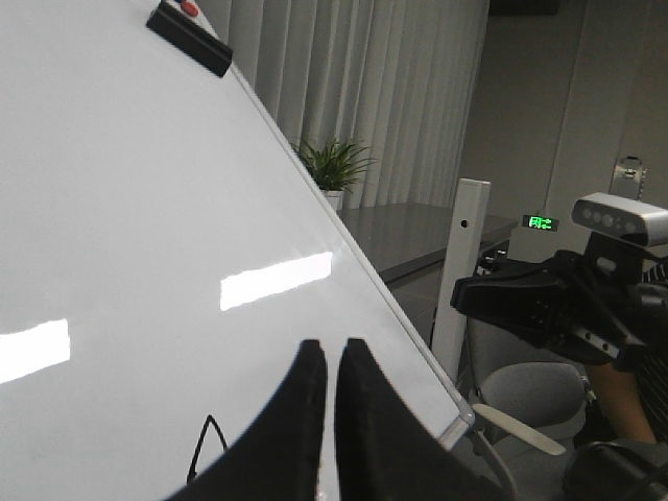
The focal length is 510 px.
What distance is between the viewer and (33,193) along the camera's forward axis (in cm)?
41.7

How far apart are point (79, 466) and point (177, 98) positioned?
438 millimetres

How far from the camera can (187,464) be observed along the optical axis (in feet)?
1.22

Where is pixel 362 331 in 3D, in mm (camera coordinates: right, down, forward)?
(34, 123, 619)

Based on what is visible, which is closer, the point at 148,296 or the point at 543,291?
the point at 543,291

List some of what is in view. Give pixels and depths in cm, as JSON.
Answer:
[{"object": "whiteboard", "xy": [126, 209], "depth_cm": 47.2}, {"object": "black holder", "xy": [189, 36], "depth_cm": 71.1}]

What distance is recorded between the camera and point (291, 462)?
6.8cm

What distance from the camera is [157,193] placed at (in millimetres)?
511

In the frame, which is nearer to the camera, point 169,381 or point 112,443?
point 112,443

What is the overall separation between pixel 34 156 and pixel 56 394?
207 millimetres

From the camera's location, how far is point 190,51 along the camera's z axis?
724mm

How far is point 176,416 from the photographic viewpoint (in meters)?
0.39

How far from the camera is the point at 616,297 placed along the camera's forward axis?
37.5 centimetres

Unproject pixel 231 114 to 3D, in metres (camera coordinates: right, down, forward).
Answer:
(-0.142, -0.158, 0.706)

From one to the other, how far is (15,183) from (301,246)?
0.31 meters

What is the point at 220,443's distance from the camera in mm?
399

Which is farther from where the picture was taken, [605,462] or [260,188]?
[260,188]

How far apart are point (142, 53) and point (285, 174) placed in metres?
0.23
